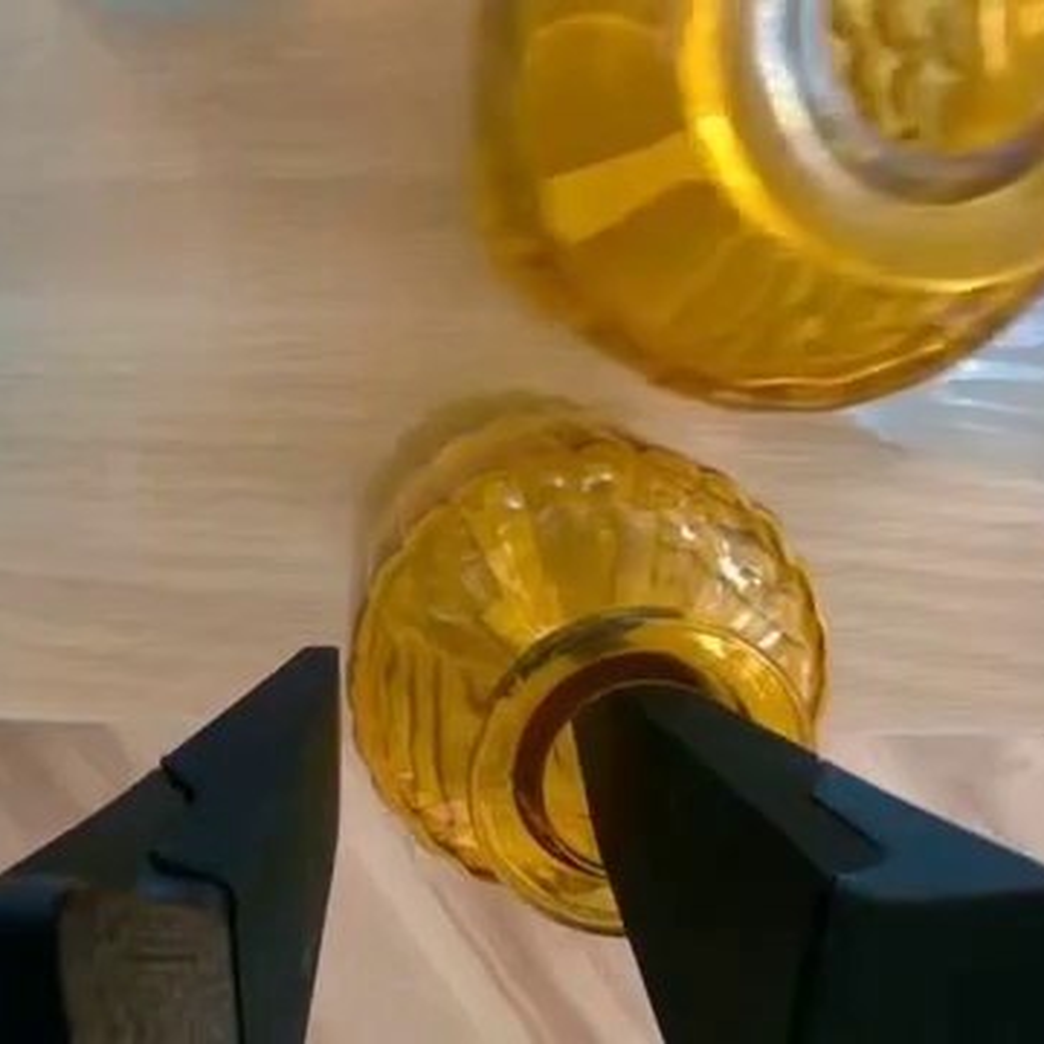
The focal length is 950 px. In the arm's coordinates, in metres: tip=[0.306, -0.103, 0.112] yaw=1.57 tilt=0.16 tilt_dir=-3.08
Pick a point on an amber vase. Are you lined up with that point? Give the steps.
Amber vase: at (584, 682)
Spot straight below the gripper: (479, 684)
Offset right in the image: about 0.011 m
Offset up in the image: about 0.003 m
Image right, in the arm's axes = (cos(yaw), sin(yaw)) = (cos(1.57), sin(1.57)) = (0.001, 1.000)
Image up, in the arm's axes = (-sin(yaw), cos(yaw)) = (-1.000, 0.001)
Move = offset right * image right + offset up * image up = 0.011 * (0.001, 1.000) + 0.003 * (-1.000, 0.001) = (-0.003, 0.011) m
Target = tip + move = (0.306, -0.103) + (-0.003, 0.011) = (0.303, -0.092) m
Distance to move = sqrt((-0.003)^2 + 0.011^2) = 0.011 m
Lined up (within 0.02 m)? 0.011 < 0.02, so yes
